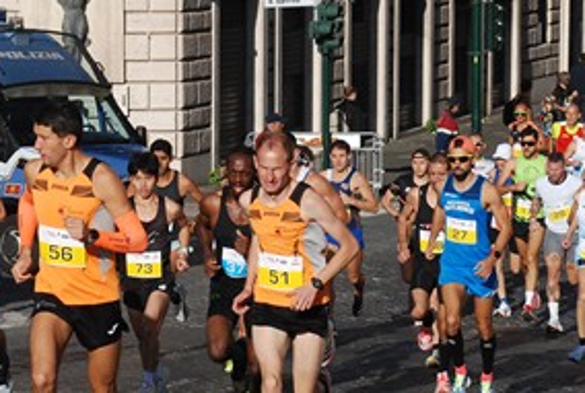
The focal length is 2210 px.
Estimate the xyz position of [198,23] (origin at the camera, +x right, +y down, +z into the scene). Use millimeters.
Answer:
(-1344, -2480, 31691)

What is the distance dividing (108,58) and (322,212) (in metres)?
20.3

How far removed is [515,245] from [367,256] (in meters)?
3.65

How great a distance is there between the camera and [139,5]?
31.0 meters

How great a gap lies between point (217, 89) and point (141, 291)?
61.1 feet

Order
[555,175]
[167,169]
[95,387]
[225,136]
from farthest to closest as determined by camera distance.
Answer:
[225,136] → [555,175] → [167,169] → [95,387]

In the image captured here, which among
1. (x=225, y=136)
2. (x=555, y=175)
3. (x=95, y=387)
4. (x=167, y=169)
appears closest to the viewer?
(x=95, y=387)

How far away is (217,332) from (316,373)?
8.55 ft

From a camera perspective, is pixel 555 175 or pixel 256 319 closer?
pixel 256 319

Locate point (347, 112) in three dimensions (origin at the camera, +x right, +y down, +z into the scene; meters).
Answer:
(0.85, -1.32, 34.56)

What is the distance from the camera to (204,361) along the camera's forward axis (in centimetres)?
1665

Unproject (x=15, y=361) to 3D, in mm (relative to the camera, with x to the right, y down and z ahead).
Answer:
(-2059, 1224, 16456)

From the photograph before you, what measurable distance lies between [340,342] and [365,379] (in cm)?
202

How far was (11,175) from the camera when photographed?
21903 mm

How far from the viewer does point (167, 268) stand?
14316 mm

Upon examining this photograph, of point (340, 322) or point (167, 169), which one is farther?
point (340, 322)

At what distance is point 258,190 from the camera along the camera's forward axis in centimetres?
1143

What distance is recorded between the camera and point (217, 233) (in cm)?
1414

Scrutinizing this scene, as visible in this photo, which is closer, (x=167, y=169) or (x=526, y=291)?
(x=167, y=169)

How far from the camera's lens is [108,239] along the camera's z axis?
1052 centimetres

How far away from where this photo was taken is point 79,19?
30.9 m

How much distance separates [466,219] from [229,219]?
1.67 m

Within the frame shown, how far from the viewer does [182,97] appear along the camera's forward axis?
103ft
